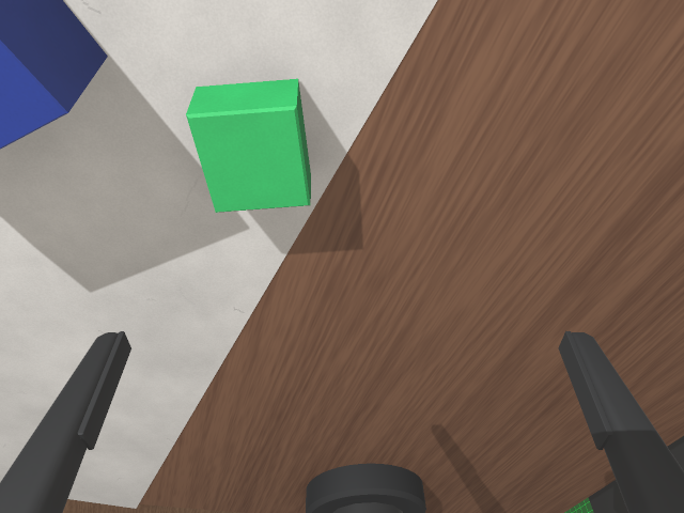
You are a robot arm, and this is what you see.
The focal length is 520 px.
Operator: Is it the point at (562,304) or the block seen at (251,144) that's closer to the camera?
Robot: the block seen at (251,144)
Operator: Is it the point at (297,426) or the point at (425,109) that's closer to the camera?
Robot: the point at (425,109)
Operator: Is it the point at (522,81) or the point at (440,268) that's closer to the camera?
Robot: the point at (522,81)
Operator: Could you work out the distance between the block seen at (251,144) and the point at (158,26)?
Robot: 0.044 meters
Operator: How far apart, point to point, are the point at (425,109) and the point at (517,48)?
Robot: 0.034 meters
